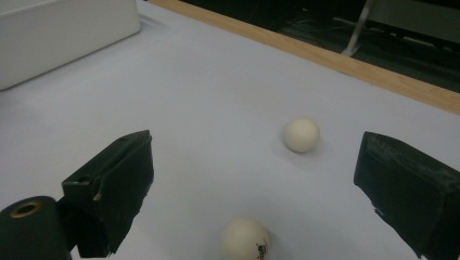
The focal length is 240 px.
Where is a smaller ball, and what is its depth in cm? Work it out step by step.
Location: (302, 129)
Endpoints: (284, 135), (319, 135)
Apparent size = 319 - 284 = 35 px
Actual size ≈ 3.7 cm
Depth = focal length * actual size / apparent size = 240 * 3.7 / 35 = 25.4 cm
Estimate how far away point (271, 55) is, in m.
0.427
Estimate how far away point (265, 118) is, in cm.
31.8
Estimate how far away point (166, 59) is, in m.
0.412
